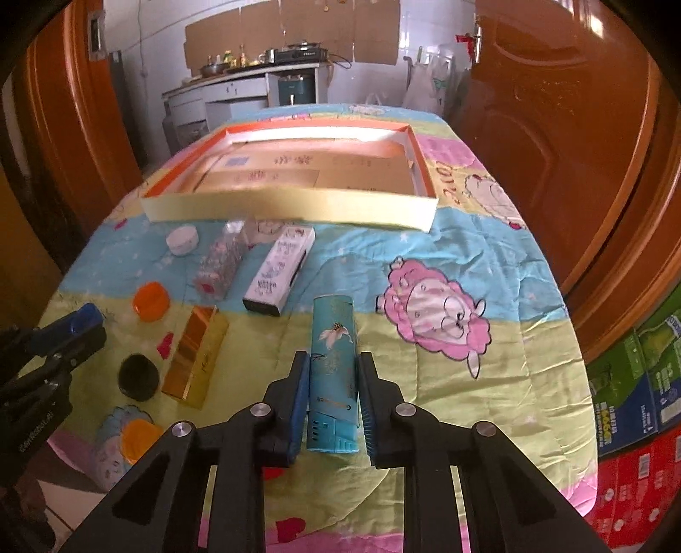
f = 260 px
Question: Which is farther from the spot the photo was taken from, the spot at column 446, row 182 or the spot at column 427, row 150?
Answer: The spot at column 427, row 150

Question: In terms of distance to the camera, which is greater: the spot at column 253, row 306 or the spot at column 424, row 110?
Answer: The spot at column 424, row 110

Question: what depth is the spot at column 162, row 191 at
A rough figure will do.
Answer: About 10 in

Question: How far from the spot at column 253, row 306 is the spot at column 446, row 182? A rough figure will do.
Answer: About 10 in

Question: Quick one: the spot at column 535, row 348 nearer the lens than the spot at column 463, row 98? True or false?
Answer: True

